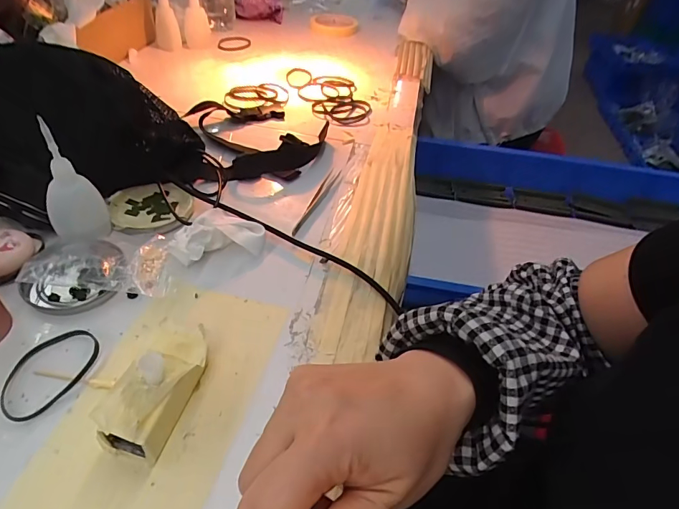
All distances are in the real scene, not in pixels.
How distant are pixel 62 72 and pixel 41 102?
0.135 ft

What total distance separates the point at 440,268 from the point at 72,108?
577mm

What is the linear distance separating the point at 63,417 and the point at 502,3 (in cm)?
96.7

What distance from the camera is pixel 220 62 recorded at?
0.733m

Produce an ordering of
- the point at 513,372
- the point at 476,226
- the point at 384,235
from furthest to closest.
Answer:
the point at 476,226
the point at 384,235
the point at 513,372

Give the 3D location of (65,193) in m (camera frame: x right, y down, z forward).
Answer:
(-0.229, -0.051, 0.346)

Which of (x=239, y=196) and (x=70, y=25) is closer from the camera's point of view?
(x=239, y=196)

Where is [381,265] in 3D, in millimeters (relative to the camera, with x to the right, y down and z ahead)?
(38, 10, 398)

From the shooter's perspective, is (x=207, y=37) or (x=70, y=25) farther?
(x=207, y=37)

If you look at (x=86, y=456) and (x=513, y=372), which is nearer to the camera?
(x=513, y=372)

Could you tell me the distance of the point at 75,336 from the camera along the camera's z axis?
0.310 metres

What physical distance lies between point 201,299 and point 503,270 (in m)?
0.561

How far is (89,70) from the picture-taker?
0.384 metres

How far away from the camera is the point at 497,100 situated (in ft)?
3.276

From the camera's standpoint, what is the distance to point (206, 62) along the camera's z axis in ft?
2.421

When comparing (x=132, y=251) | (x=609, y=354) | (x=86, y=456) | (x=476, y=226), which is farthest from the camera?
(x=476, y=226)

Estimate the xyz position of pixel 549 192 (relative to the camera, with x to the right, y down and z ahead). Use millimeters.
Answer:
(384, -114, 808)

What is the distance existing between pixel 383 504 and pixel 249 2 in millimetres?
984

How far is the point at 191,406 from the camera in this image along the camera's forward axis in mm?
285

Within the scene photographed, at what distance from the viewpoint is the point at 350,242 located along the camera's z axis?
0.409 meters

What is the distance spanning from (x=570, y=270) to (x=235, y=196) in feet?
1.063

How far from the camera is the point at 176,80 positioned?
713 mm

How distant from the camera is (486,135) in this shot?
105.5 cm
